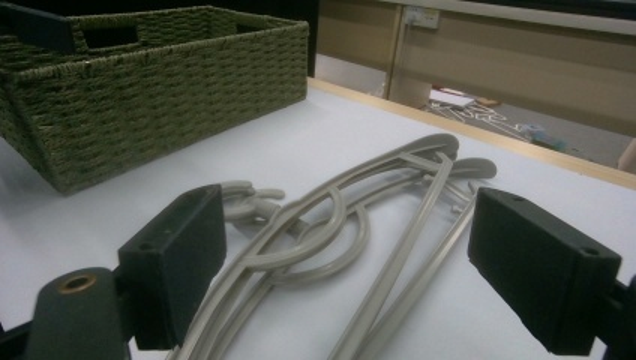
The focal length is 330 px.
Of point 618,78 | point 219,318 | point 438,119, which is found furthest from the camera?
point 618,78

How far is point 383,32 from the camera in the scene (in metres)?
1.809

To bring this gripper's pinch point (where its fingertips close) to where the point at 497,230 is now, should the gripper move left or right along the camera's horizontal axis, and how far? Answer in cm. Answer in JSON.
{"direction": "right", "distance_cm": 4.0}

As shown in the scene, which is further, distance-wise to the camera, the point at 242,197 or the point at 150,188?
the point at 150,188

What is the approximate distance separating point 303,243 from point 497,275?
6.56 inches

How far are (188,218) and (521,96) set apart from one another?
179.5cm

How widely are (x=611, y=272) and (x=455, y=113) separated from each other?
7.969 feet

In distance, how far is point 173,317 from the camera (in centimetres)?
6.8

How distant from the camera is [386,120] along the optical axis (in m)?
0.496

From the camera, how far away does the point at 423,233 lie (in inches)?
11.56

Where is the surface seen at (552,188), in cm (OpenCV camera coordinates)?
(26.1, 0.9, 35.9)

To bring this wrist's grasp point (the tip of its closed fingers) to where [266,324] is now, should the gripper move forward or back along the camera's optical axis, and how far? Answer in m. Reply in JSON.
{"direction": "forward", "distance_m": 0.104}

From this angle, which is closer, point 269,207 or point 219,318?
point 219,318

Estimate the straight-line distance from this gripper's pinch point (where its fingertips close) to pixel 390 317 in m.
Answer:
0.145

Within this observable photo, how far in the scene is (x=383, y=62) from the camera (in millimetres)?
1897

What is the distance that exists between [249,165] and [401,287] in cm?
21.7

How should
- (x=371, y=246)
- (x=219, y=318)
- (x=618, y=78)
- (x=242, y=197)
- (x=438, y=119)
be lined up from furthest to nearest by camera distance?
(x=618, y=78)
(x=438, y=119)
(x=242, y=197)
(x=371, y=246)
(x=219, y=318)

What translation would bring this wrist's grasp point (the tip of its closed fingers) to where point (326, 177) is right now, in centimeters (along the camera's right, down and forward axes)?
(0.1, -0.9, 24.9)

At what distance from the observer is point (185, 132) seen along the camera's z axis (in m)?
0.402

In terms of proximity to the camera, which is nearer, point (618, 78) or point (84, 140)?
point (84, 140)

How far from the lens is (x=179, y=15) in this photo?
589 millimetres

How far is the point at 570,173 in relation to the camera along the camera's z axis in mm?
387

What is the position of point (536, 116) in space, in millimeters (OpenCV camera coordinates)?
(1423, -414, 2105)

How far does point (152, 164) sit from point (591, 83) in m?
1.647

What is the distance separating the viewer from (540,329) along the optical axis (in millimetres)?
75

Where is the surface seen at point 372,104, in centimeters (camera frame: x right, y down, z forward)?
(10.1, -13.8, 59.7)

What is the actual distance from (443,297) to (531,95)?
160.7cm
